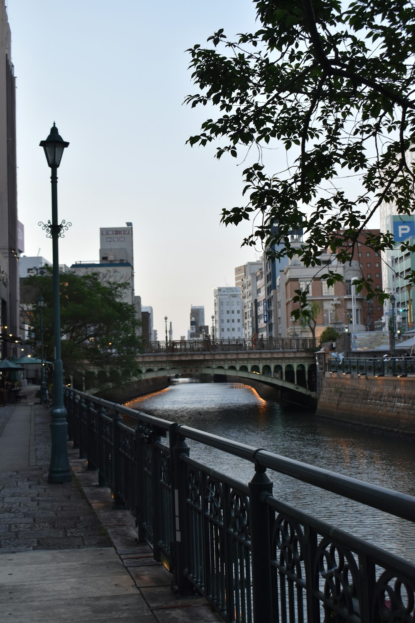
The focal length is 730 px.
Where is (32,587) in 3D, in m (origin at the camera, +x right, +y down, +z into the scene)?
(-1.22, 1.91, 5.09)

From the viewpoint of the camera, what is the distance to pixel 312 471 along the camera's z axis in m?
2.81

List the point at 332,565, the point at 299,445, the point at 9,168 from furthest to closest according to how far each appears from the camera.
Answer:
the point at 9,168
the point at 299,445
the point at 332,565

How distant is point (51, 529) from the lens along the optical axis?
723cm

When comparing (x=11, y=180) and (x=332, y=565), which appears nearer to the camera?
(x=332, y=565)

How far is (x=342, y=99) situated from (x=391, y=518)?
9.87 m

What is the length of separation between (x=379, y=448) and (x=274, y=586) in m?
29.2

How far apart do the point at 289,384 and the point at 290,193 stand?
170 feet

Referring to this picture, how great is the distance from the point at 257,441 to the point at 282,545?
3234 centimetres

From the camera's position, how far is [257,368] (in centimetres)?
6197

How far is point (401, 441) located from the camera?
3316 cm

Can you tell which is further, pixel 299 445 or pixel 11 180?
pixel 11 180

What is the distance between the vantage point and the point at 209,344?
204ft

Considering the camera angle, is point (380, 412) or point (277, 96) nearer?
point (277, 96)

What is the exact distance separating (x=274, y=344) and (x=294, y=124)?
55518mm

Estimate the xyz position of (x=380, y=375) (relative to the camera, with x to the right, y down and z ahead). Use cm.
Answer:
(956, 354, 4041)

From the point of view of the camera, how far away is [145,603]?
4715mm

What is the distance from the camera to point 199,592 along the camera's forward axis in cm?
468

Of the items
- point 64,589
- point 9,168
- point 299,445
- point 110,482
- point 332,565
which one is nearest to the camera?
point 332,565

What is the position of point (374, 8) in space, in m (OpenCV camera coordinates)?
(1.98, -3.59, 8.70)

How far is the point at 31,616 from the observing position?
445 centimetres

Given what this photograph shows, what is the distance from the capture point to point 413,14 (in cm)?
830

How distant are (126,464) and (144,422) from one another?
4.69 feet
